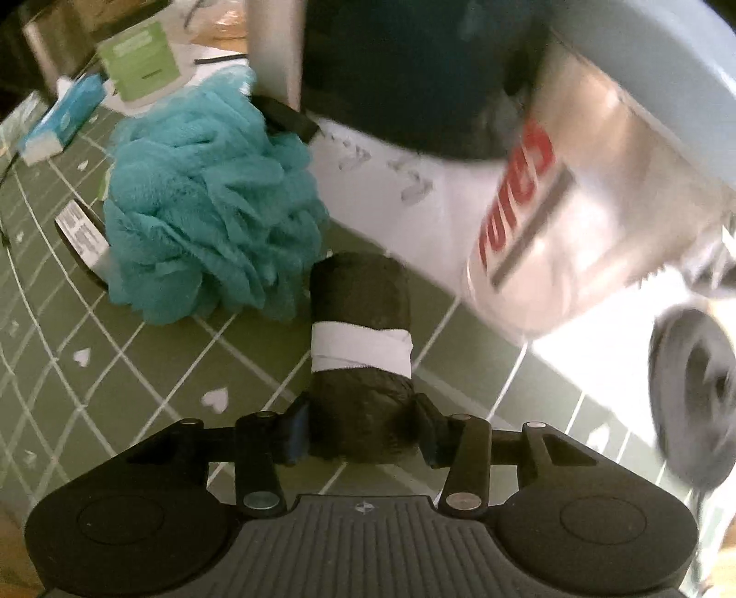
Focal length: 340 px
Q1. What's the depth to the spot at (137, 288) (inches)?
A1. 5.1 in.

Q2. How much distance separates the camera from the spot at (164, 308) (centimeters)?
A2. 13.7 cm.

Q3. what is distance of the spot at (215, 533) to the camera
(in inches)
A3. 1.8 in.

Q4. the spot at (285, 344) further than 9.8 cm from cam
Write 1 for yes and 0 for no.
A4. 1

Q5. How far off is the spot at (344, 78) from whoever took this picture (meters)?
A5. 0.183 m.

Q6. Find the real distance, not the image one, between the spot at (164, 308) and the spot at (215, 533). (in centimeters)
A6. 11.8 cm.

